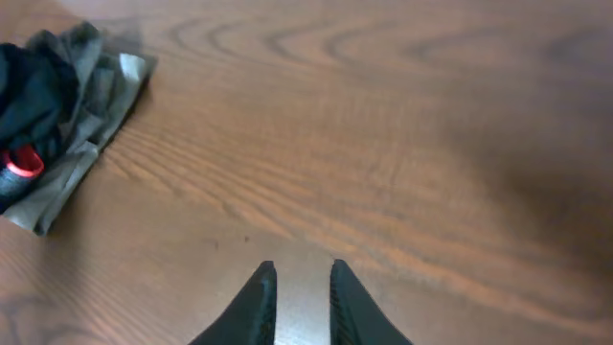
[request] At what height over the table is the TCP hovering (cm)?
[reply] around 21.3 centimetres
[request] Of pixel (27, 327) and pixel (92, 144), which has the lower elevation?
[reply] pixel (27, 327)
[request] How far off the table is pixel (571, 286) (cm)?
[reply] around 0.0 centimetres
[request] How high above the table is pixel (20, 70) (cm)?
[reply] around 13.3 centimetres
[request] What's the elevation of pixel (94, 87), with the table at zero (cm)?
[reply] around 4.1 centimetres
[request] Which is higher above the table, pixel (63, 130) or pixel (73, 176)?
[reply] pixel (63, 130)
